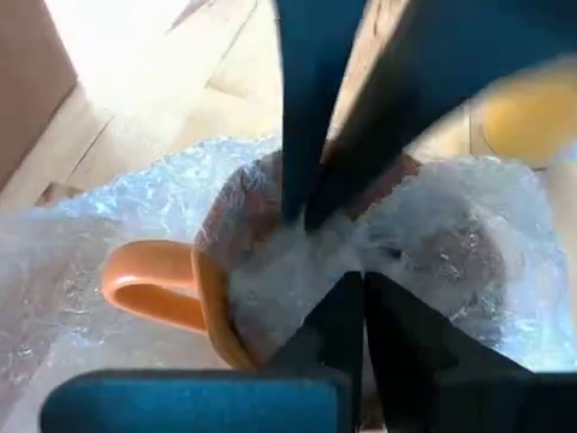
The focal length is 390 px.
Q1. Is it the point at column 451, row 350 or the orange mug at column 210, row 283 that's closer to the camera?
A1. The point at column 451, row 350.

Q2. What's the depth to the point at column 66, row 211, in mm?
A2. ~212 mm.

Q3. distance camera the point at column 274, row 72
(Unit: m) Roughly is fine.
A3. ~0.29 m.

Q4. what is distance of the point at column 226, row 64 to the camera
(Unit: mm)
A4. ~288 mm.

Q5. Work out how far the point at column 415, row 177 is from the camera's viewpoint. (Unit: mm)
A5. ~113 mm.

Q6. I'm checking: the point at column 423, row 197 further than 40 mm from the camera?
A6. Yes.

